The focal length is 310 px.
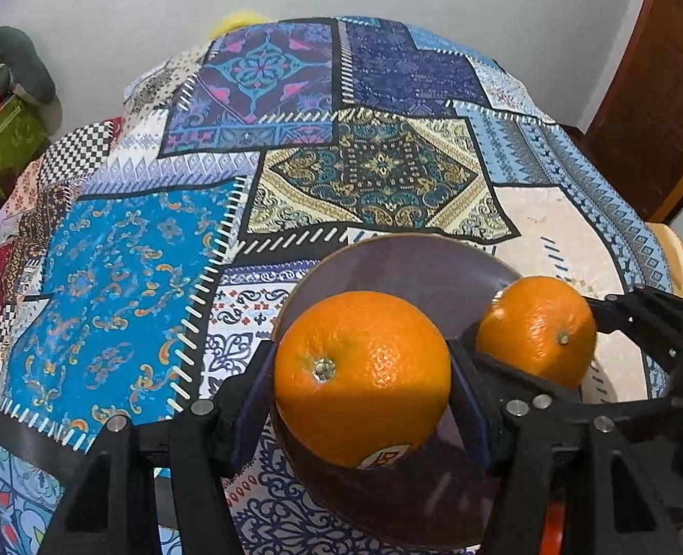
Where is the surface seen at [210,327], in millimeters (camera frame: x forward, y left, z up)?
(173, 78, -30)

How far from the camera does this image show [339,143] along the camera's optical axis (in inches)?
11.85

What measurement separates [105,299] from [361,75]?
14.49 inches

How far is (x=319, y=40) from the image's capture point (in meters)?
0.346

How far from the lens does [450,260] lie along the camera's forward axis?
0.207 meters

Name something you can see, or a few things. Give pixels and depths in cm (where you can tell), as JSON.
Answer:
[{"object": "orange", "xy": [360, 374], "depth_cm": 9.1}, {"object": "brown wooden door", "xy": [676, 89]}, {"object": "dark purple plate", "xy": [411, 262], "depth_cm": 20.3}, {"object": "patchwork cloth", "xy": [360, 175], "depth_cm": 27.9}]

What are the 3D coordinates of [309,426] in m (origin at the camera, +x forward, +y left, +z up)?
(0.093, 0.011, -0.048)

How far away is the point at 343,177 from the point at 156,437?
0.837 feet

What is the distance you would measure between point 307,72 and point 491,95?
0.261m

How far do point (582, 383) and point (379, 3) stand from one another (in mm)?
1342

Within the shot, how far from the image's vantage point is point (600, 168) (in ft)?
4.739

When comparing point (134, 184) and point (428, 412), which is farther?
point (134, 184)

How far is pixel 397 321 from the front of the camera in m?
0.101

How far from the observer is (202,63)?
0.328m

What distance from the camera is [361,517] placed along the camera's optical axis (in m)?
0.108

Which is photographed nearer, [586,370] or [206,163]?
[586,370]

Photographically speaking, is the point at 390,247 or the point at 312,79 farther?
the point at 312,79

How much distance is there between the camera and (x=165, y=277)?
20.6 cm
